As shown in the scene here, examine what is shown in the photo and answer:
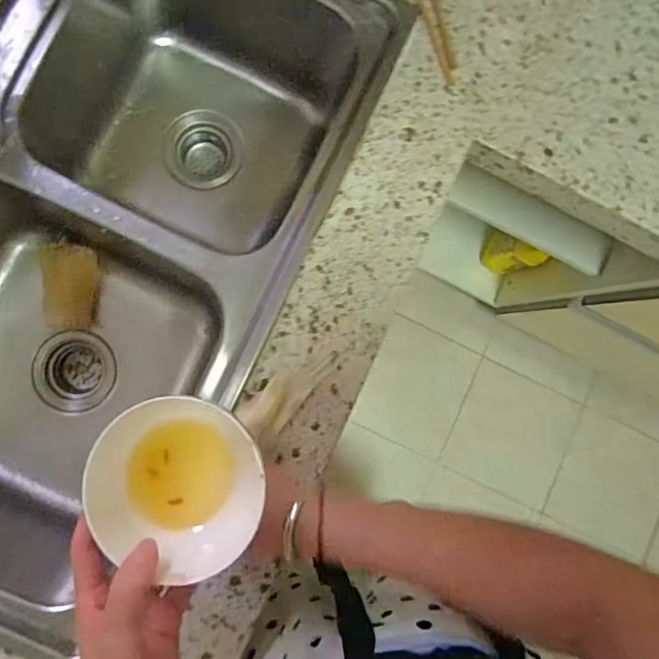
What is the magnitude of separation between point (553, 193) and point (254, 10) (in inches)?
17.94

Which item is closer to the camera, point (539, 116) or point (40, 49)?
point (40, 49)

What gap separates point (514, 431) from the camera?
140.3 centimetres

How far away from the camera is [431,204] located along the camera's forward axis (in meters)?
0.559

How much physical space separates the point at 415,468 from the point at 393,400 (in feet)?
0.559

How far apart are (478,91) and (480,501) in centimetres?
105.5

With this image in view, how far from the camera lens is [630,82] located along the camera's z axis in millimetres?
611

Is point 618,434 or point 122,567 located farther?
point 618,434

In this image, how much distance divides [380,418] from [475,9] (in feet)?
3.237

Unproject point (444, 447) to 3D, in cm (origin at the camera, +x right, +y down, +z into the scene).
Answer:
(27.3, 28.7, 135.9)

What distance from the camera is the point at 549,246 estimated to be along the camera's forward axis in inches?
38.47

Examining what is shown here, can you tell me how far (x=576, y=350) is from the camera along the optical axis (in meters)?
1.399

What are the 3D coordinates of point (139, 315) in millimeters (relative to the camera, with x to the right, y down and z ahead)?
(-262, -20, 691)

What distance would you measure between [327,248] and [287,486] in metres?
0.240

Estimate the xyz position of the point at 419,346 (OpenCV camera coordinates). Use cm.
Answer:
(21.6, 3.7, 135.5)

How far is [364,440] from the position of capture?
1294 millimetres

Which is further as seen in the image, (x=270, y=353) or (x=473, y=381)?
(x=473, y=381)

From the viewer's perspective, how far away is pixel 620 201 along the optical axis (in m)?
0.607

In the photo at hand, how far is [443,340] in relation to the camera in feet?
4.426

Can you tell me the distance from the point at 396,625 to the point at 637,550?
118.3 centimetres

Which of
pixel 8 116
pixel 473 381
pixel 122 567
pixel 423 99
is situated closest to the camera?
pixel 122 567

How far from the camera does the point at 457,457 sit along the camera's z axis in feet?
4.467

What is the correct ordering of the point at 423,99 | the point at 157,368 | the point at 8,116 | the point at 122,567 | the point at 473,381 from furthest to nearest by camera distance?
the point at 473,381 → the point at 157,368 → the point at 423,99 → the point at 8,116 → the point at 122,567
